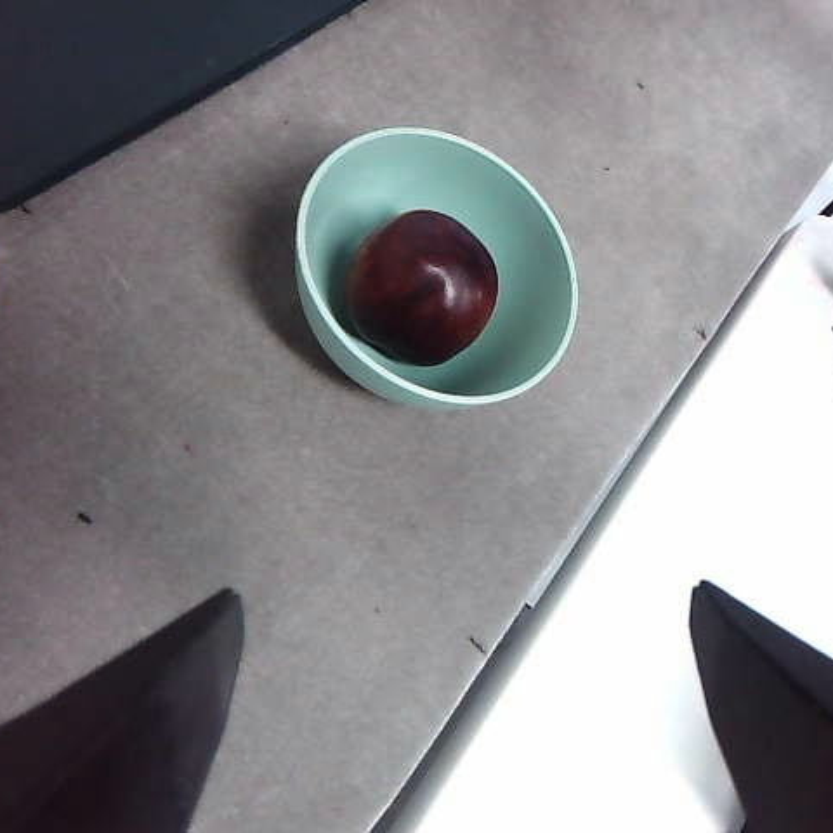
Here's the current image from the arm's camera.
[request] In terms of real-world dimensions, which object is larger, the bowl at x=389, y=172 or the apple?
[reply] The bowl
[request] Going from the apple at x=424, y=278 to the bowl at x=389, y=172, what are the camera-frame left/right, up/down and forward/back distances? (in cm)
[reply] Left by 1.7 cm, up by 5.1 cm, forward by 3.5 cm
